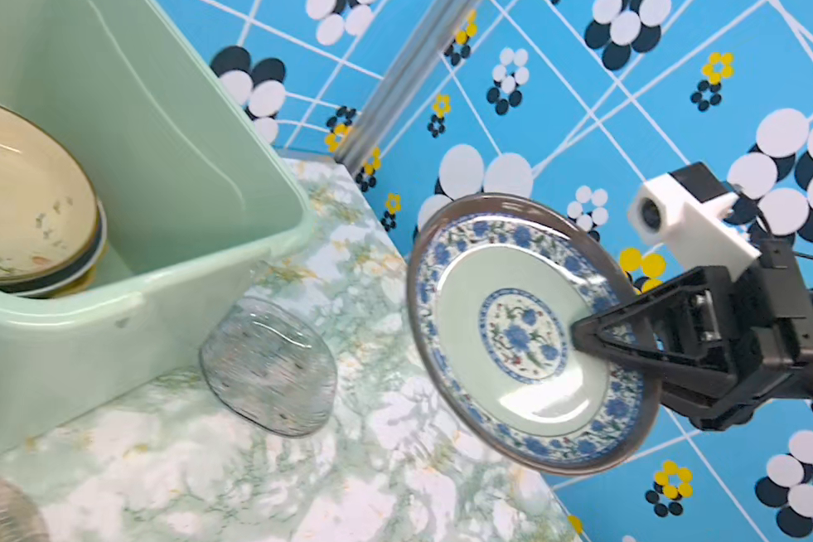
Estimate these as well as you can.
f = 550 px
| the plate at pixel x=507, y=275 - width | 6 inches |
